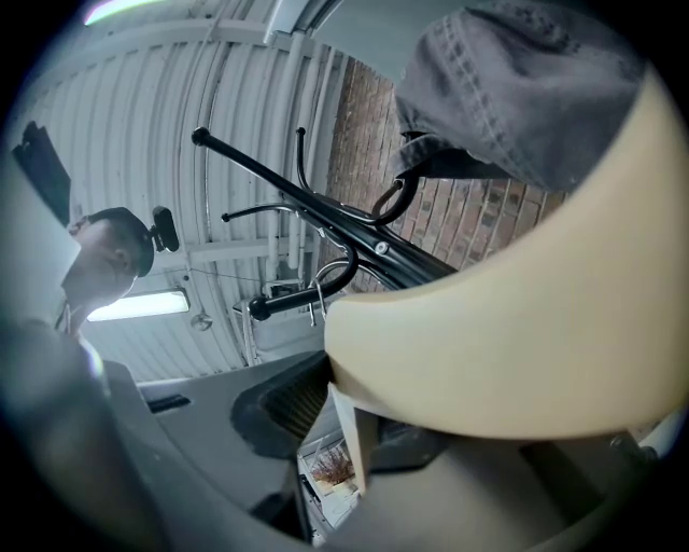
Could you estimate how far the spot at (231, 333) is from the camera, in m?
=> Its depth is about 1.797 metres.
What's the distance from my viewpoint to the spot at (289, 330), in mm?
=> 845 millimetres.
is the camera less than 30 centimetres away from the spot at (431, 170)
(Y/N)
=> Y
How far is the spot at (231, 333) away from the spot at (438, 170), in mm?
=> My estimate is 2461 millimetres.
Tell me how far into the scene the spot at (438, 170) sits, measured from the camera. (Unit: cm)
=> That's 11.9 centimetres.
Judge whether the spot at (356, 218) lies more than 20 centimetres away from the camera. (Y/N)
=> N
